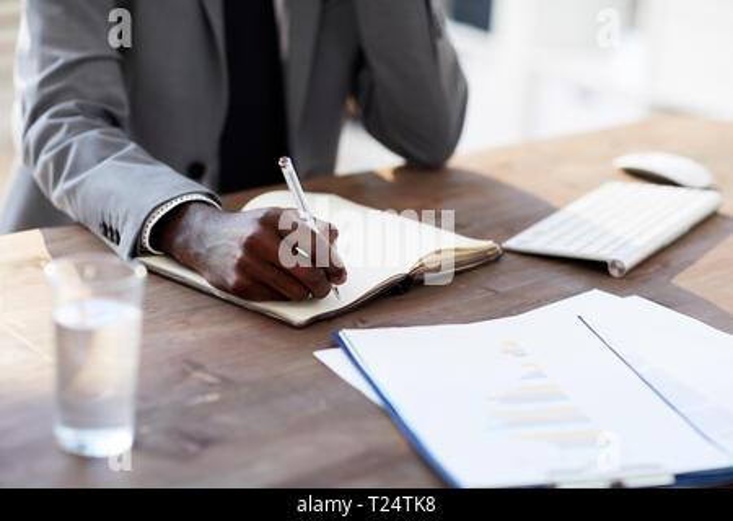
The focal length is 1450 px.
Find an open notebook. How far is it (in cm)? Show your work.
Location: (362, 256)
Opposite edges: (150, 269), (499, 246)
Size in the image = sqrt((499 - 150)^2 + (269 - 246)^2) = 350 px
Physical size ≈ 27.7 cm
Distance from the camera = focal length * physical size / size in the image = 1450 * 27.7 / 350 = 114.8 cm
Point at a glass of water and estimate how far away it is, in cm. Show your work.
Location: (96, 352)
Opposite edges: (95, 456), (96, 254)
Size in the image = sqrt((96 - 95)^2 + (456 - 254)^2) = 202 px
Physical size ≈ 12.1 cm
Distance from the camera = focal length * physical size / size in the image = 1450 * 12.1 / 202 = 86.9 cm
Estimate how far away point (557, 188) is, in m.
1.37
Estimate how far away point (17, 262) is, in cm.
113.3
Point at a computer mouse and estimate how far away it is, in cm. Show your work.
Location: (665, 168)
Opposite edges: (614, 160), (712, 179)
Size in the image = sqrt((712 - 614)^2 + (179 - 160)^2) = 100 px
Physical size ≈ 9.5 cm
Distance from the camera = focal length * physical size / size in the image = 1450 * 9.5 / 100 = 137.8 cm
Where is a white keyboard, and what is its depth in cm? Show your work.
Location: (618, 223)
Opposite edges: (505, 248), (722, 201)
Size in the image = sqrt((722 - 505)^2 + (248 - 201)^2) = 222 px
Physical size ≈ 19.0 cm
Distance from the camera = focal length * physical size / size in the image = 1450 * 19.0 / 222 = 124.1 cm
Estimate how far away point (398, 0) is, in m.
1.44
